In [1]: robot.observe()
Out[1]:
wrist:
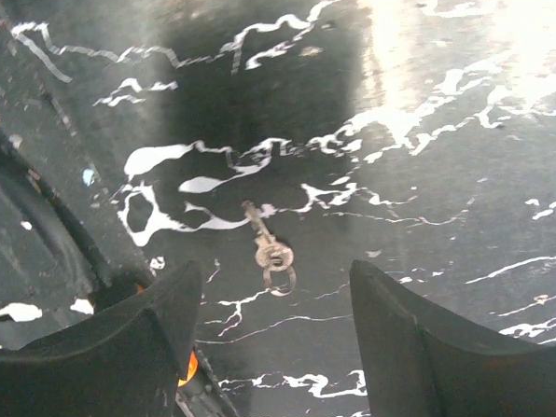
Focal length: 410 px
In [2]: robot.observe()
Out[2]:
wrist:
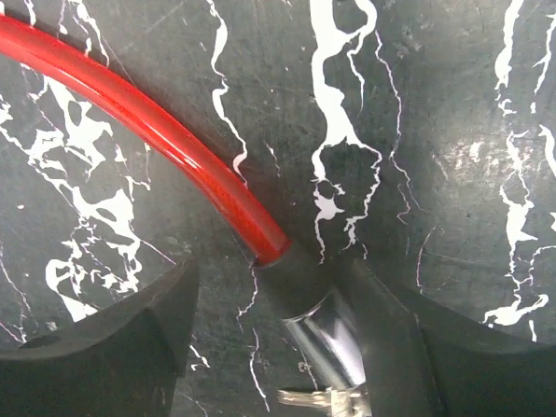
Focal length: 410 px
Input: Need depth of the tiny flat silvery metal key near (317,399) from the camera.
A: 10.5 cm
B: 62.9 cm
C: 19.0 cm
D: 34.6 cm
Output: C: 19.0 cm
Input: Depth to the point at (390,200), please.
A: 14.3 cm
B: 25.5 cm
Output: A: 14.3 cm
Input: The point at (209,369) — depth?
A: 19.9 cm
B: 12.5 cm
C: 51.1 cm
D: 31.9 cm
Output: A: 19.9 cm
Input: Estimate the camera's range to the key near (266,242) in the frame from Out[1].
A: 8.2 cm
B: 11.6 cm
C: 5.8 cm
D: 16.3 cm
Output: D: 16.3 cm
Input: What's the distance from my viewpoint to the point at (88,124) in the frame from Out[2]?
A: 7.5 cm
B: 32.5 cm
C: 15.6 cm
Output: C: 15.6 cm
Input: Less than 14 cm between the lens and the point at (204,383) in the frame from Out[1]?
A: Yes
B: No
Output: B: No
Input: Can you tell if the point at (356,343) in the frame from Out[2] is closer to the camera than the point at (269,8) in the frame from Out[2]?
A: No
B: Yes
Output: A: No
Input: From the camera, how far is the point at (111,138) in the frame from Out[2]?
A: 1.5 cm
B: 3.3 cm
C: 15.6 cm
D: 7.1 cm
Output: C: 15.6 cm
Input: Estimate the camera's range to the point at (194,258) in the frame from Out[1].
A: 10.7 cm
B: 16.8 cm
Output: B: 16.8 cm
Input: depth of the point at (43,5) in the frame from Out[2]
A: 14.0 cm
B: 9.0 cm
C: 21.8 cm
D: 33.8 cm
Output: A: 14.0 cm
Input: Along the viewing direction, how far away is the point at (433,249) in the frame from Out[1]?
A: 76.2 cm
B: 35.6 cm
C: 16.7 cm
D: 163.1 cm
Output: C: 16.7 cm
